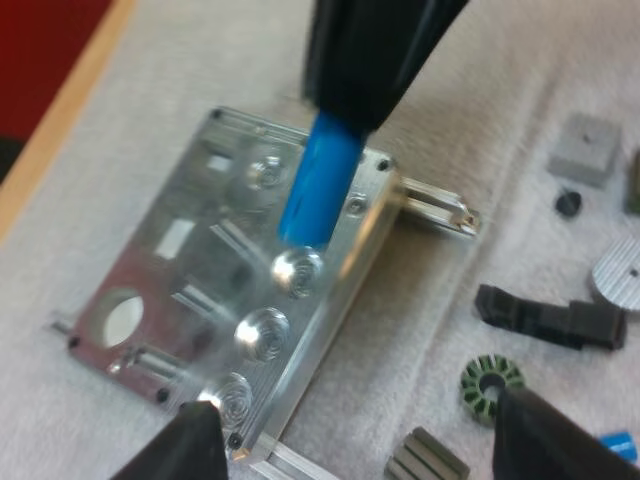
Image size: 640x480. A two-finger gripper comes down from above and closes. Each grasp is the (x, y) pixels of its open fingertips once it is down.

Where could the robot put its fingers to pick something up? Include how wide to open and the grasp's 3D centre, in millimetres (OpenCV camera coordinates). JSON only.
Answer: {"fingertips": [[151, 391], [175, 340]], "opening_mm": 37, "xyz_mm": [-115, 79, 419]}

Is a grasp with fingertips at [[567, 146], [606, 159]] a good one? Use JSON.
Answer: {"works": false, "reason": "too_narrow"}

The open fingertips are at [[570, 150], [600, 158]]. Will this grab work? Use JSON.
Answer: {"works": false, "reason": "too_narrow"}

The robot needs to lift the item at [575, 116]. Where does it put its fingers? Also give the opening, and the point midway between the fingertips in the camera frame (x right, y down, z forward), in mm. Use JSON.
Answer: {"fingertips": [[543, 142], [629, 166]], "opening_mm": 62, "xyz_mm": [186, -71, 450]}

